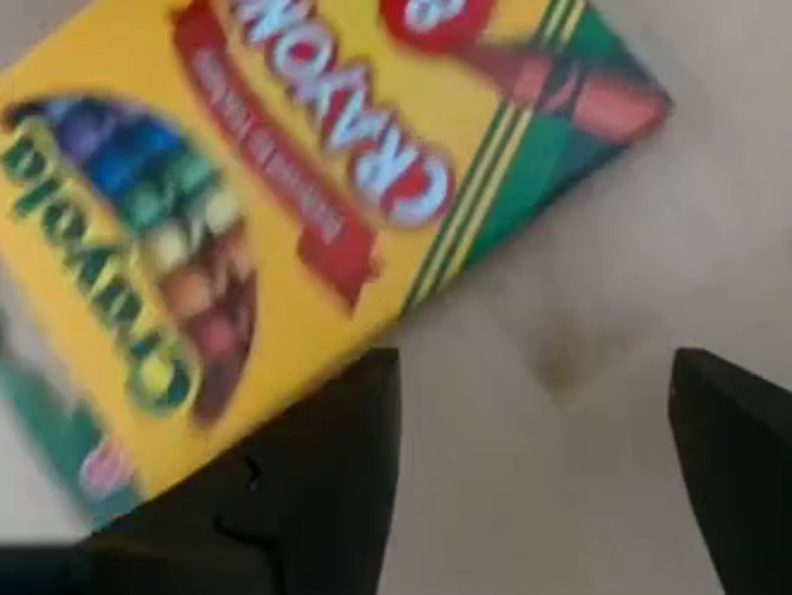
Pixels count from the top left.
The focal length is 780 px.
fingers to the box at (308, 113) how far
Roughly 5.6 cm.
